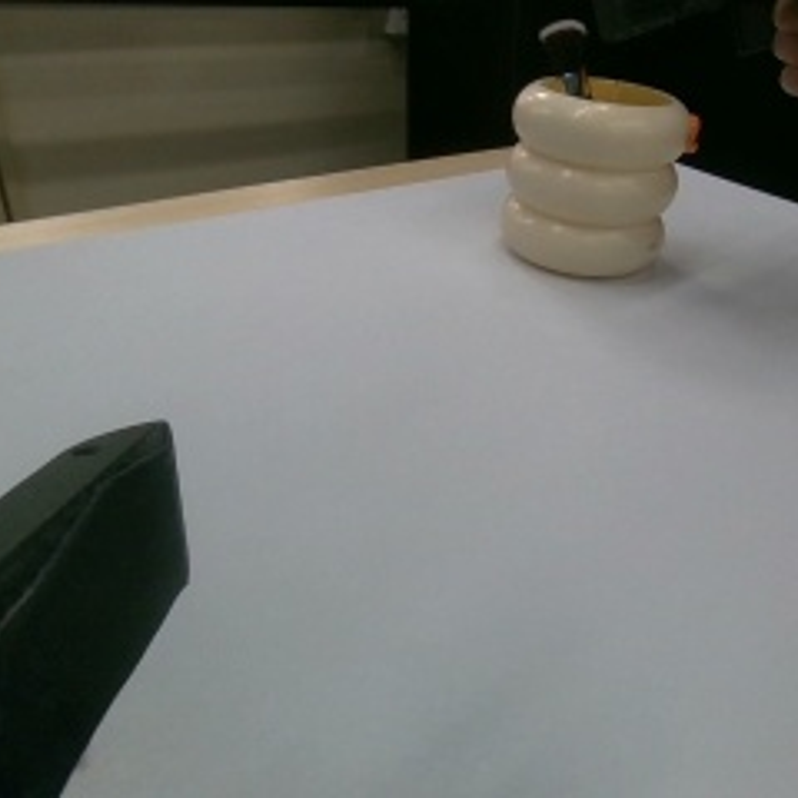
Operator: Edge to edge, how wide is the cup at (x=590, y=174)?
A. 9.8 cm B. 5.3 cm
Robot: A
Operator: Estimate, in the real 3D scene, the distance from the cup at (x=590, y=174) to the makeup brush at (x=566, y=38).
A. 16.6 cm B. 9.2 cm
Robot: B
